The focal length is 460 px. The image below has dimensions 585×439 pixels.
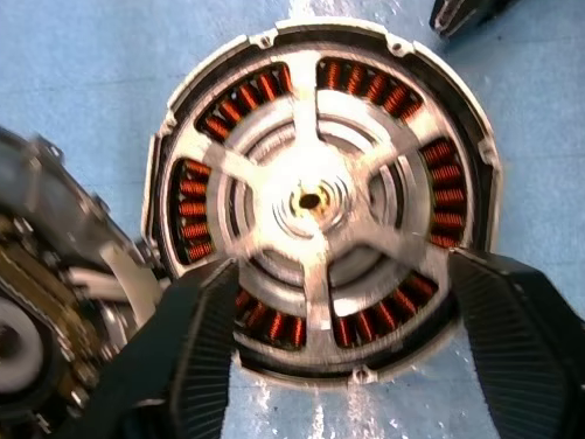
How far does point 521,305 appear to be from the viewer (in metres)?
0.07

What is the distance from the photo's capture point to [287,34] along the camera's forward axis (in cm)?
11.2

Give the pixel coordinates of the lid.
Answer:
(7, 273)

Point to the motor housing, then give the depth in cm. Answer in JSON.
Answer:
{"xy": [457, 123], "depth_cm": 10.7}

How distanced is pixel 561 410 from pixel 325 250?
5.9 centimetres

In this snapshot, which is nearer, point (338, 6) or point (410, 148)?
point (410, 148)

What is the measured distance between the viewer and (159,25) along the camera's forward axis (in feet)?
0.54

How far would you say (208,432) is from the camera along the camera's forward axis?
75 mm

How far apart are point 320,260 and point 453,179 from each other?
0.121 feet

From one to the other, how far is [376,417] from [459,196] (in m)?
0.08

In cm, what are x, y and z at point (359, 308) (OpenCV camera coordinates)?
(1.6, 2.1, 11.0)

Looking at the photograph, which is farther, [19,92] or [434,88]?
[19,92]

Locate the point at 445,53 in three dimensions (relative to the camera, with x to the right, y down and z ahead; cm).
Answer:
(4.7, -5.1, 13.8)

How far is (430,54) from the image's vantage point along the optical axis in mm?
110

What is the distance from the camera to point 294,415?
0.15 meters

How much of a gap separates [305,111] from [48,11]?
5.00 inches

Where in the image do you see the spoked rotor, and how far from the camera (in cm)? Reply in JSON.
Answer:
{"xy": [318, 203], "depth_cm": 11.0}

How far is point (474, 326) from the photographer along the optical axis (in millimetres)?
98

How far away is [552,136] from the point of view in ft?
0.44

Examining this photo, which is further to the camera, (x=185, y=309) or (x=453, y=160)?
(x=453, y=160)
